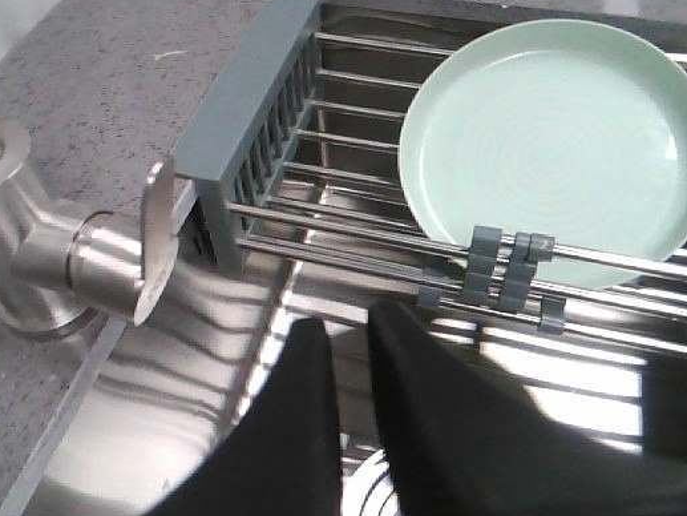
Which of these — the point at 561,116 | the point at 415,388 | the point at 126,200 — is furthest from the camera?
the point at 561,116

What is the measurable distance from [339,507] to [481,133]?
40.5cm

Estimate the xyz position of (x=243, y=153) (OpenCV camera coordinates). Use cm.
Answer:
(-5.8, -6.1, 37.9)

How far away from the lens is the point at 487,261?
13.42 inches

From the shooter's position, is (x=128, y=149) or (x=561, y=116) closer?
(x=128, y=149)

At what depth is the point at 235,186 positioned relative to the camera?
376 millimetres

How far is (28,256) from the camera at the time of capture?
10.21 inches

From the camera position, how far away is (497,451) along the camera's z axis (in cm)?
6.4

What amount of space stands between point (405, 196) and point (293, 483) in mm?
372

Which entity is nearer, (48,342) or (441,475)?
(441,475)

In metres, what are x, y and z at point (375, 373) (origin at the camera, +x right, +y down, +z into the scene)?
(0.005, 0.019, 0.110)

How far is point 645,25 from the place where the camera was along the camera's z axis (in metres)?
0.457

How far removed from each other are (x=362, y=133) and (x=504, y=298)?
189 mm

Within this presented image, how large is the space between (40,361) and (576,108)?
0.358 metres

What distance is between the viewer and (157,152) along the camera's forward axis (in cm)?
38.6

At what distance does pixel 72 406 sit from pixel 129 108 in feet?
0.667

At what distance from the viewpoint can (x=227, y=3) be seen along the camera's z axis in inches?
19.40

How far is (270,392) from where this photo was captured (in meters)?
0.087

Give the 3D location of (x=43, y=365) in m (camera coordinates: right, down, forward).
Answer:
(-0.137, 0.049, 0.295)

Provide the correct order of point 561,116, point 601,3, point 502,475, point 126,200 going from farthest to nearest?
point 601,3, point 561,116, point 126,200, point 502,475

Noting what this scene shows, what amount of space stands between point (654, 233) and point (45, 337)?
0.347 meters

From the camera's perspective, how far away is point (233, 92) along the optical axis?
1.290 ft

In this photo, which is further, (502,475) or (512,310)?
(512,310)
